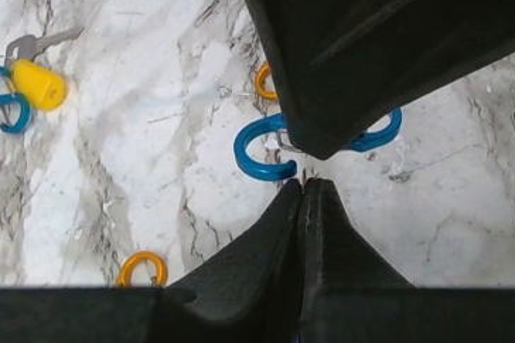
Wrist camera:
(1) The yellow key tag — how wide is it in reality (centimeters)?
Solution: Approx. 2.0 cm
(2) Please report the distance between the lens and the yellow key tag. [centimeters]
Solution: Approx. 31.8 cm
(3) Depth estimate for the blue clip at column 9, row 98, please. [centimeters]
Solution: Approx. 32.1 cm
(4) Tell me the distance from the camera to the small metal key. [centimeters]
Solution: Approx. 34.5 cm
